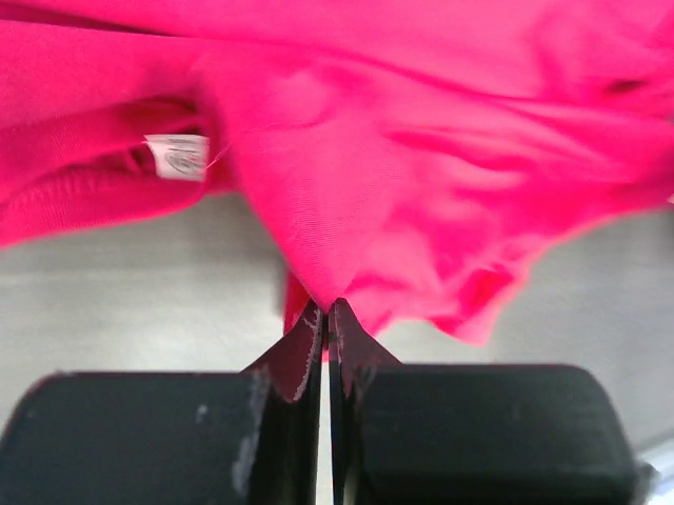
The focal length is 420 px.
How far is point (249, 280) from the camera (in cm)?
21.3
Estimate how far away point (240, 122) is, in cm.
17.0
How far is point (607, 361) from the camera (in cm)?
39.2
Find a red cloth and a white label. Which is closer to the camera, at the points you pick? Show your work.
Red cloth: pixel (415, 146), depth: about 22.9 cm
White label: pixel (179, 155), depth: about 17.3 cm
Comparison: 17.3 < 22.9
Closer: white label
